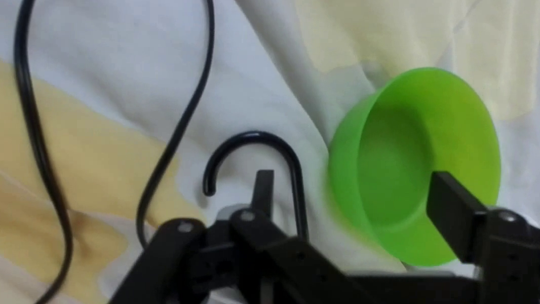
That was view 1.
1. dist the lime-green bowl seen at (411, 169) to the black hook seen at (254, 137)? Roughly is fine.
I'd say 13 cm.
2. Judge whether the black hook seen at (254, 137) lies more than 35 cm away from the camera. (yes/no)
No
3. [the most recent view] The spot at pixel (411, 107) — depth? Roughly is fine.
I'd say 26 cm.
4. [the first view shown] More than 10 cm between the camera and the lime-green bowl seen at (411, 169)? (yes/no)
Yes
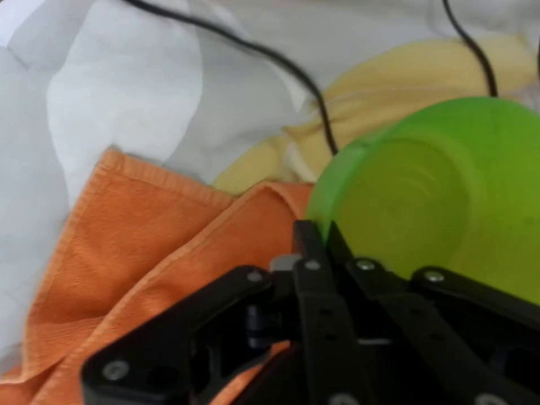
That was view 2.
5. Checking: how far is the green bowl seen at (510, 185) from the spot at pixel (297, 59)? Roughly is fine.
The distance is about 16 cm.
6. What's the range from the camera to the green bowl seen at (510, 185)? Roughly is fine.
The depth is 19 cm.
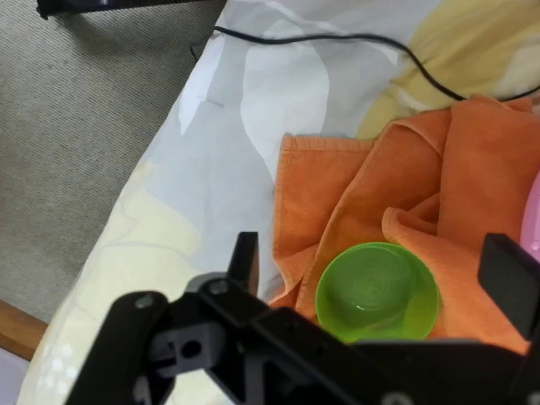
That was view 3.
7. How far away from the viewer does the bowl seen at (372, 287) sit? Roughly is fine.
It's about 44 cm away.
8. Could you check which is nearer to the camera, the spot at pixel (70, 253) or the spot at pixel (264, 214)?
Going with the spot at pixel (264, 214).
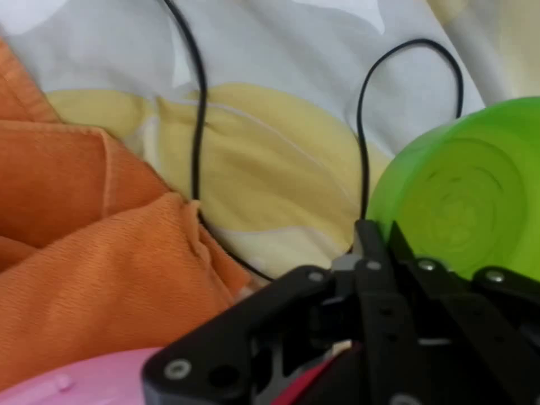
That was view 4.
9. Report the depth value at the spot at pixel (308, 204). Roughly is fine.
The depth is 33 cm.
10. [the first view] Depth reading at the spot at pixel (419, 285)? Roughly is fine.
I'd say 9 cm.
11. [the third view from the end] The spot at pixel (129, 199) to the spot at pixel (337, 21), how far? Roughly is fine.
~19 cm
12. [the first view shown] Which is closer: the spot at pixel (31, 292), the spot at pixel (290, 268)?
The spot at pixel (290, 268) sits closer.
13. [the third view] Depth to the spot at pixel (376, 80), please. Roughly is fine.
Its depth is about 42 cm.
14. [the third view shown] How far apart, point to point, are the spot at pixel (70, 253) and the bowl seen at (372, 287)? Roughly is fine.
Around 96 cm, point to point.
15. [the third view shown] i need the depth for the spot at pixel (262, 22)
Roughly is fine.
Its depth is about 41 cm.
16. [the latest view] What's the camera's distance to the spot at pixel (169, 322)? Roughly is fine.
Somewhere near 26 cm.
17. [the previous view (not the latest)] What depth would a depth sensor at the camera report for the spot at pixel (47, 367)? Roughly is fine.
Depth: 45 cm.
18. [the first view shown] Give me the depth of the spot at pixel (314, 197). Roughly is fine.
About 23 cm from the camera.
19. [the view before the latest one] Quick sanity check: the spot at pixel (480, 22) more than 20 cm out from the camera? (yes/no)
Yes
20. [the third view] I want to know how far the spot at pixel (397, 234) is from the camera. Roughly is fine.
Roughly 38 cm from the viewpoint.
